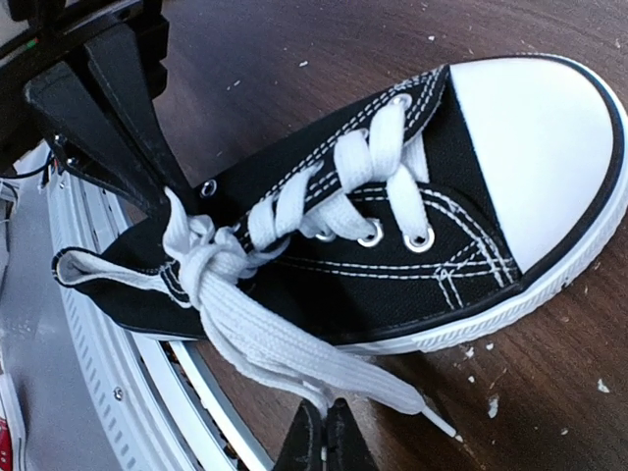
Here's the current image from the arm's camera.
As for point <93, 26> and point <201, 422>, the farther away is point <201, 422>.
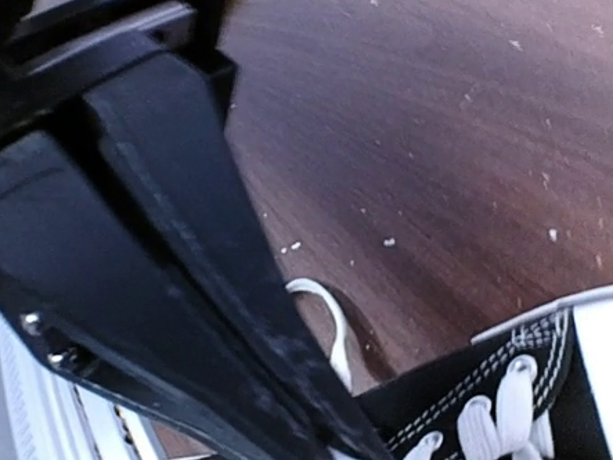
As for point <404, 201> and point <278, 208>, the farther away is point <278, 208>.
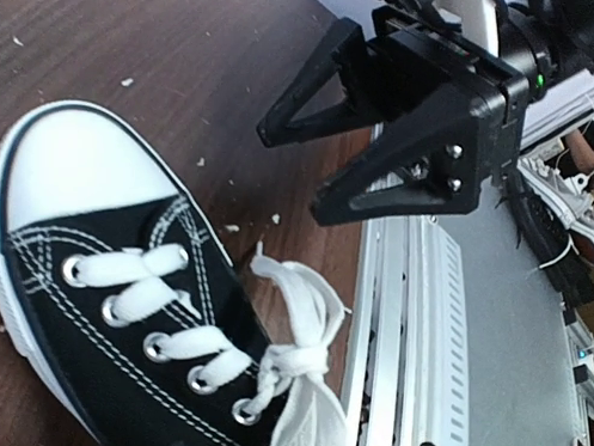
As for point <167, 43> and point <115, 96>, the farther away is point <167, 43>.
